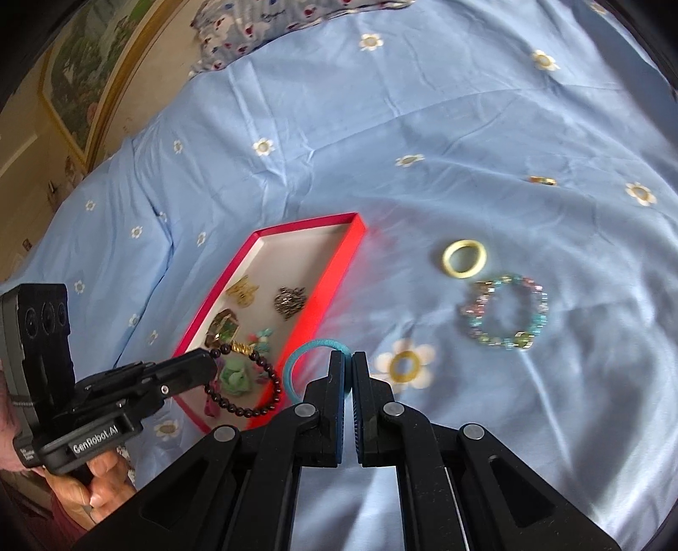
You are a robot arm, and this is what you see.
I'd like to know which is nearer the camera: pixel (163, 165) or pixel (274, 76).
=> Pixel (274, 76)
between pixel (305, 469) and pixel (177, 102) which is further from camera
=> Pixel (177, 102)
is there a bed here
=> Yes
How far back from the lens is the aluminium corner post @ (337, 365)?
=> Can't see any aluminium corner post
